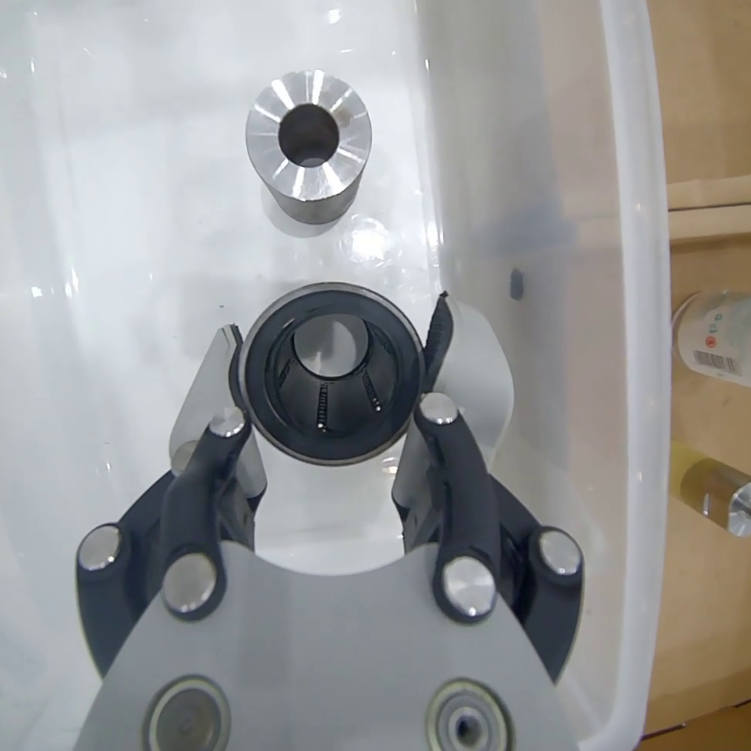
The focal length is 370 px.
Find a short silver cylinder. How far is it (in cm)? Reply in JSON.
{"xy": [308, 128], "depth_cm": 11.2}
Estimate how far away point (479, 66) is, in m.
0.119
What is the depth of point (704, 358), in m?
0.151
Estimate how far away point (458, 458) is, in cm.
7.9
